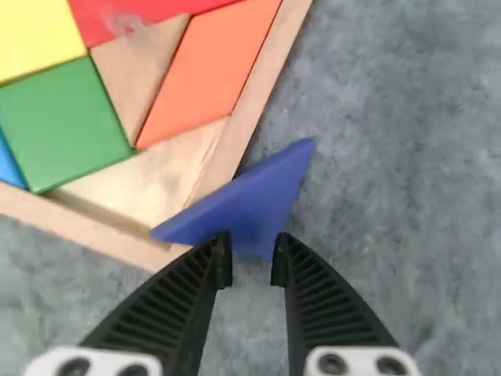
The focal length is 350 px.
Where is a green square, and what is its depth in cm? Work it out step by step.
Location: (59, 121)
Edge pixels: (39, 72), (81, 175)
Apparent span = √((81 - 39)² + (175 - 72)²) = 111 px
True span ≈ 3.6 cm
Depth = focal length × true span / apparent span = 350 × 3.6 / 111 = 11.4 cm
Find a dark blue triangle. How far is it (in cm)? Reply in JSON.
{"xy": [243, 199], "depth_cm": 12.8}
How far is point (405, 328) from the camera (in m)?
0.152
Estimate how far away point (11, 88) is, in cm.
11.6
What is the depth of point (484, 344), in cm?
15.8
